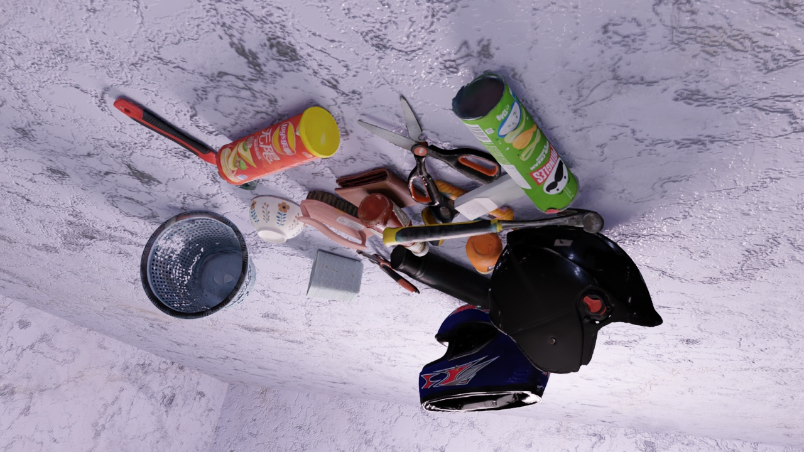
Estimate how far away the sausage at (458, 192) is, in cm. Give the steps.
Edge pixels: (436, 186), (513, 217)
Actual span across the line of sight ~ 13.7 cm
Apparent span = sqrt((513 - 436)**2 + (217 - 186)**2) = 83 px
Focal length ~ 580 px
Depth = focal length * actual span / apparent span = 580 * 13.7 / 83 = 95.7 cm
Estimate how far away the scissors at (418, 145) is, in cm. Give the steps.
Edge pixels: (358, 120), (500, 174)
Actual span across the line of sight ~ 22.1 cm
Apparent span = sqrt((500 - 358)**2 + (174 - 120)**2) = 152 px
Depth = focal length * actual span / apparent span = 580 * 22.1 / 152 = 84.3 cm
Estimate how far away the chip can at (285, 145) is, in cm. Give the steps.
Edge pixels: (217, 166), (338, 125)
Actual span across the line of sight ~ 19.1 cm
Apparent span = sqrt((338 - 217)**2 + (166 - 125)**2) = 128 px
Depth = focal length * actual span / apparent span = 580 * 19.1 / 128 = 86.5 cm
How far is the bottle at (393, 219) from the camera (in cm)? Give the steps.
Edge pixels: (364, 197), (423, 256)
Actual span across the line of sight ~ 14.3 cm
Apparent span = sqrt((423 - 364)**2 + (256 - 197)**2) = 83 px
Depth = focal length * actual span / apparent span = 580 * 14.3 / 83 = 99.9 cm
